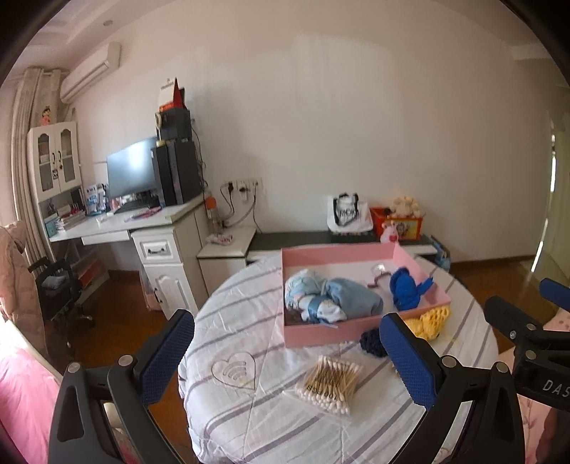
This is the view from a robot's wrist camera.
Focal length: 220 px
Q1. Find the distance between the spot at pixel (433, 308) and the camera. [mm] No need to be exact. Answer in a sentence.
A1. Measured from the camera, the spot at pixel (433, 308) is 327mm away.

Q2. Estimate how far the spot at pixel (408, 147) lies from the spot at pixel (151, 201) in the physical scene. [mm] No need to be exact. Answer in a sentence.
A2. The segment joining the spot at pixel (151, 201) and the spot at pixel (408, 147) has a length of 1723mm.

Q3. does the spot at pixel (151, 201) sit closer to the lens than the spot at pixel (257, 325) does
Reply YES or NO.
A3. NO

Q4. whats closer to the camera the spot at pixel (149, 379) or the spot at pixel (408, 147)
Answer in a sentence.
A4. Between the spot at pixel (149, 379) and the spot at pixel (408, 147), the one closer to the camera is the spot at pixel (149, 379).

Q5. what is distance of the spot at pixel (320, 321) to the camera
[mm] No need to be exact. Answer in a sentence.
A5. From where the picture was taken, the spot at pixel (320, 321) is about 345mm away.

